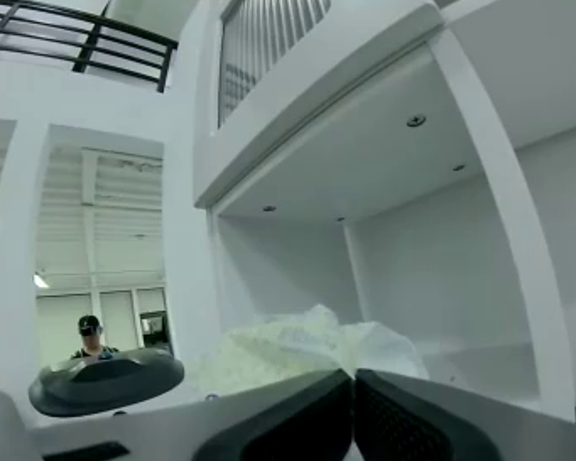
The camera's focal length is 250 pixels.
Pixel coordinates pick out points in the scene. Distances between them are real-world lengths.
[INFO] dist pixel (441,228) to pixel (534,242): 256mm.
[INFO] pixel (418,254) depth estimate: 331mm.
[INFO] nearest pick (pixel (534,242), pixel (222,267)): Pixel (534,242).
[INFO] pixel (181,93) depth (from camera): 1556mm.
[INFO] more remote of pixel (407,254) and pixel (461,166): Pixel (407,254).
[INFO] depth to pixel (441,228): 305mm.
